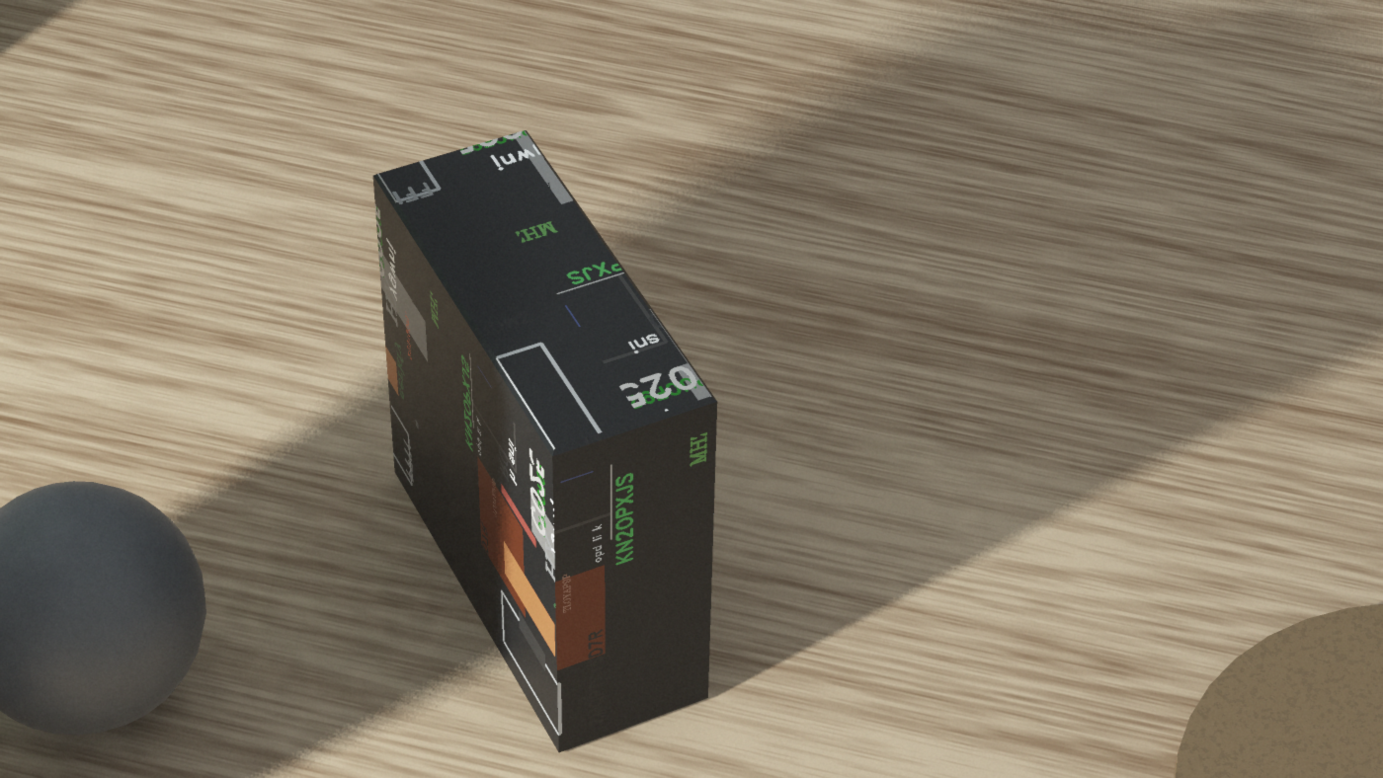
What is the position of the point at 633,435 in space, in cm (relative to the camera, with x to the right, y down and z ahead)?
(-0.9, 0.7, 47.8)

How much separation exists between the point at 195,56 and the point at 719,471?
0.547 feet

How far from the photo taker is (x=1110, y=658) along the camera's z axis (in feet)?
1.777

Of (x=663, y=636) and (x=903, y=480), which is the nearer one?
(x=663, y=636)

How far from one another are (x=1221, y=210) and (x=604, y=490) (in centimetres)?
19.8

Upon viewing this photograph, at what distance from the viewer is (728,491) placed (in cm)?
56.9

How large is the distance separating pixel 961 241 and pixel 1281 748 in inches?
5.59

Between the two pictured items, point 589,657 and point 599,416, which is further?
point 589,657

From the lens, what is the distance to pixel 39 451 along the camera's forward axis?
574mm

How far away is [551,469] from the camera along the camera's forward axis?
0.475 m

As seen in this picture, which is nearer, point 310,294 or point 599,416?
point 599,416

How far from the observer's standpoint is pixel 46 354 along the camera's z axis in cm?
59.3

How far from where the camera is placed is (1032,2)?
2.227 ft

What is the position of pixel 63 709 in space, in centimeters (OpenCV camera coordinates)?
(-10.3, 5.3, 50.3)

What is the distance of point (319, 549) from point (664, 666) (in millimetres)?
75

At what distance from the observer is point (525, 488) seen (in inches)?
19.38

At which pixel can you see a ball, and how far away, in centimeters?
(93, 607), 49.7 centimeters

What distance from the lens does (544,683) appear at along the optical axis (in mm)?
518
